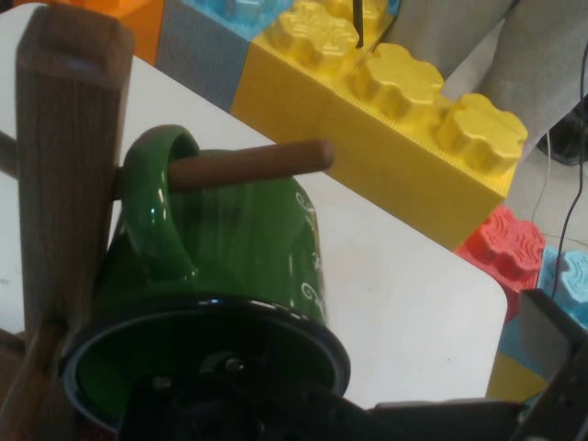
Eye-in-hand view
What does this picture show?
It shows a close view of a green mug hanging on a wooden stand at a white table, with big colourful blocks behind.
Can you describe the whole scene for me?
A green mug with a dark rim hangs by its handle from a peg on a brown wooden stand, with a white tabletop behind it. Large toy-style building blocks in yellow, blue, orange, grey and red line the far side of the table. Part of a dark gripper shows at the bottom, and someone's legs in light trousers are visible at the top right.
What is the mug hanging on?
It is hanging on a peg of the brown wooden stand.
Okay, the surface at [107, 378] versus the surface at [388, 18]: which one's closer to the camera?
The surface at [107, 378].
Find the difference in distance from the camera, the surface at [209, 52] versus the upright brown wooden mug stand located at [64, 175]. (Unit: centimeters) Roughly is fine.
72 centimeters.
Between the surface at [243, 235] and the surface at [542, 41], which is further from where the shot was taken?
The surface at [542, 41].
